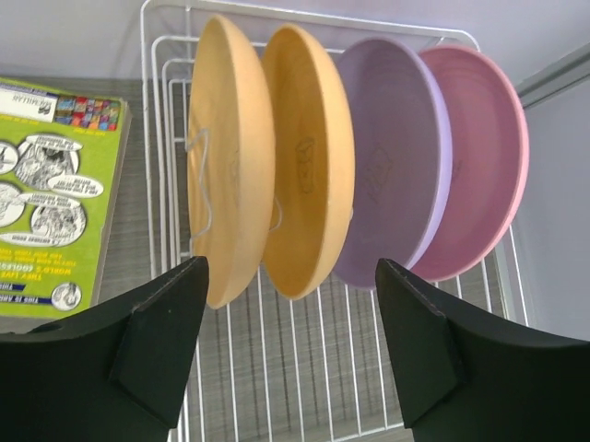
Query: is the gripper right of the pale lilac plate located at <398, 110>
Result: no
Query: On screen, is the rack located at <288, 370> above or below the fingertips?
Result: below
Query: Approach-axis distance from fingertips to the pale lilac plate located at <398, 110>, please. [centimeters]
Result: 14.7
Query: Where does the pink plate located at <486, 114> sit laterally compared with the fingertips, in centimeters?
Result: right by 13.6
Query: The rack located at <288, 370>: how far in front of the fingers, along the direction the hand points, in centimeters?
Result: 3.4
